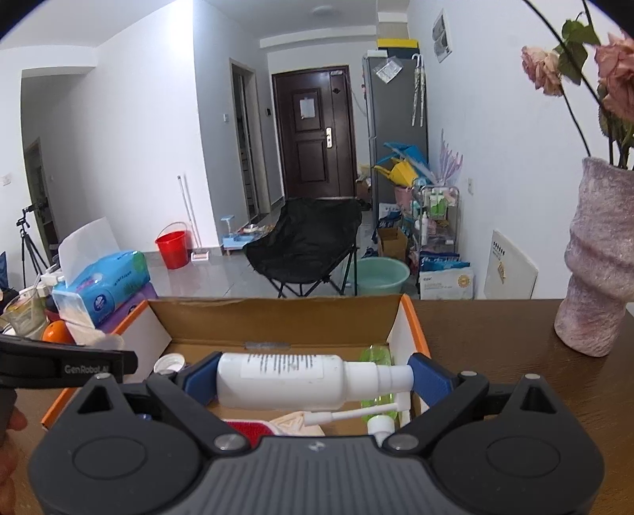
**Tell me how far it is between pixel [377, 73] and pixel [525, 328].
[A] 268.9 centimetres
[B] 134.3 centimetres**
[A]

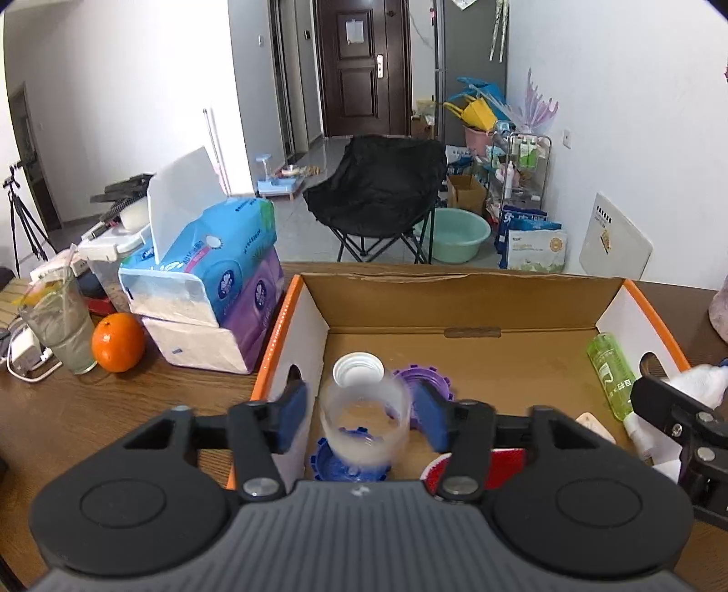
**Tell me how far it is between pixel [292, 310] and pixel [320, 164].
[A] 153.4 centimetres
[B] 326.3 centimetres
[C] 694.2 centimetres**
[B]

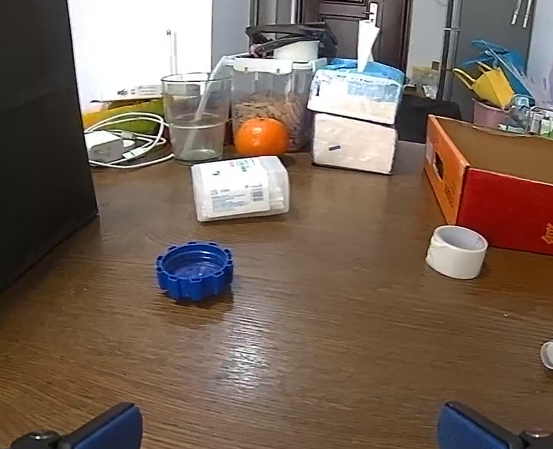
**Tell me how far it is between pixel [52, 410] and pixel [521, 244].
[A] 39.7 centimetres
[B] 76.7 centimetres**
[A]

